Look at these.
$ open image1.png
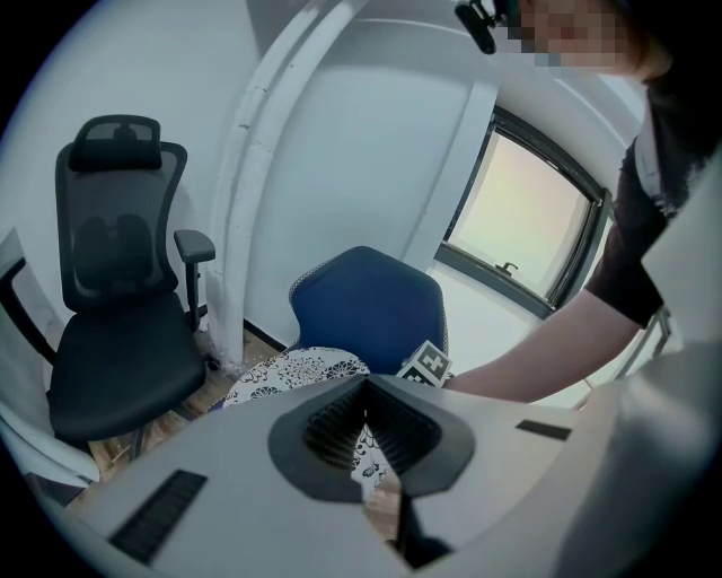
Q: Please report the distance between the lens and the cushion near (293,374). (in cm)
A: 43.1
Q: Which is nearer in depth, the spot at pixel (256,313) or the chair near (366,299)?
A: chair near (366,299)
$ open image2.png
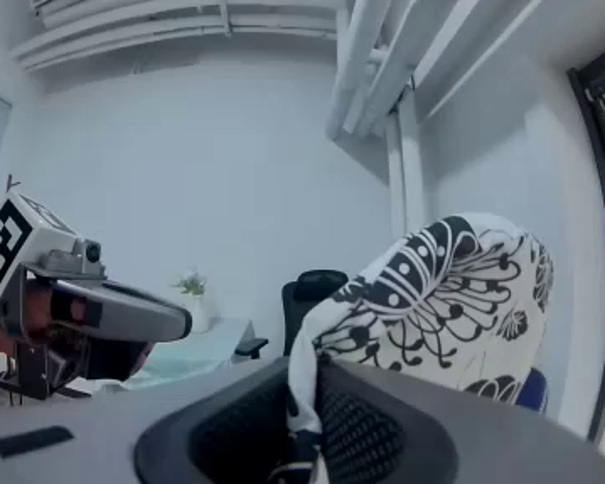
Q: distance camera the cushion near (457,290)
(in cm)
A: 12.7
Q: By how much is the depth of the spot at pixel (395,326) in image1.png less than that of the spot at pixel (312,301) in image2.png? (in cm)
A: 104.4
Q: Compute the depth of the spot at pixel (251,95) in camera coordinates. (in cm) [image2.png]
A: 174.0
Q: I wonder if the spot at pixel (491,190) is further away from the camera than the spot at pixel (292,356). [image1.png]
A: Yes.
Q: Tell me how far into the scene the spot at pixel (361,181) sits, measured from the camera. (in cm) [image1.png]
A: 56.4
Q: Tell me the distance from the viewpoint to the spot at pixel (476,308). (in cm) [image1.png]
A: 83.7
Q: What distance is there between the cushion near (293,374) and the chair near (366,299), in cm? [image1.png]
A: 29.4
